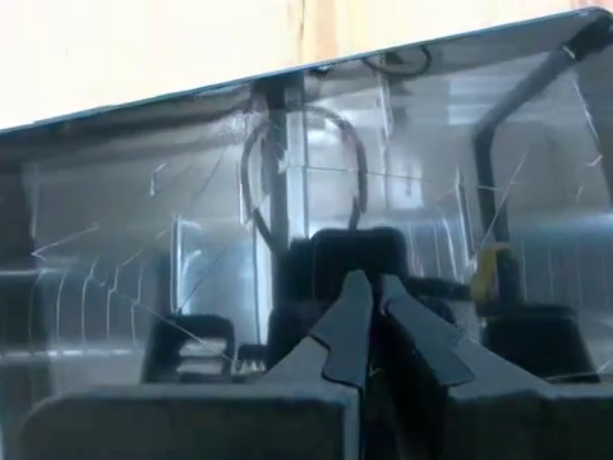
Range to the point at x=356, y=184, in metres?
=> 0.128 metres
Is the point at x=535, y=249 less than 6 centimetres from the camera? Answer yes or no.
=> no
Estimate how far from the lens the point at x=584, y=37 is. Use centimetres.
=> 12.7 centimetres
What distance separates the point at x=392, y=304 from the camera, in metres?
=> 0.087 metres
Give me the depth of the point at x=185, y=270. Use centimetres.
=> 13.2 centimetres
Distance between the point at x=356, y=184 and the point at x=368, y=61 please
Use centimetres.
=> 4.1 centimetres
